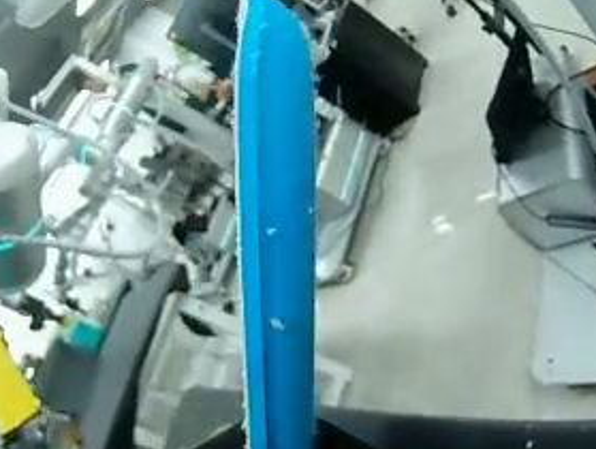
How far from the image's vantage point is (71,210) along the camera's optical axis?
6.840ft

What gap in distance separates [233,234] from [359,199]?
1551 millimetres

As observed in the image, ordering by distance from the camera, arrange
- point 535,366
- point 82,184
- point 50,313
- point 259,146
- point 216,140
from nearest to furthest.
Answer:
1. point 259,146
2. point 535,366
3. point 50,313
4. point 82,184
5. point 216,140

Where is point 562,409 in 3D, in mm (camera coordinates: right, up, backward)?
(586, -391, -805)

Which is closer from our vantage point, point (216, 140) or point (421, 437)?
point (421, 437)

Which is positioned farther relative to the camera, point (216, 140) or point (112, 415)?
point (216, 140)

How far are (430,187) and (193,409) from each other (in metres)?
1.374

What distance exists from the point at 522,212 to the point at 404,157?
1.170 m

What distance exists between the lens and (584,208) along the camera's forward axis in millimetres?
794

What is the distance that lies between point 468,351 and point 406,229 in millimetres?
657

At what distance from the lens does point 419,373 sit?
49.84 inches

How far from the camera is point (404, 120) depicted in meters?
2.168

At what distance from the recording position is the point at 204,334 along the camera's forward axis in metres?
1.367

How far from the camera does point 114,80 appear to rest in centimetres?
195.1

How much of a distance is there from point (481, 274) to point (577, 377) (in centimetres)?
52.3

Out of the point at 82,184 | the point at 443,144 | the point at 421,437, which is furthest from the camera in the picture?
the point at 82,184

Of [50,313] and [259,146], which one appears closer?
[259,146]

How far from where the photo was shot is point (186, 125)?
7.003 ft

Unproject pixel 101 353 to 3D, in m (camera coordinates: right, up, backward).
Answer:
(-1.022, -0.657, -2.117)

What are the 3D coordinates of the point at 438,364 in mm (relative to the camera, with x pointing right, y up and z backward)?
(411, -399, -1217)

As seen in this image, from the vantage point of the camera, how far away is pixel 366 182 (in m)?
2.058

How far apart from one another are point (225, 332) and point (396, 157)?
1.193m

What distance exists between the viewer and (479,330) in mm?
1153
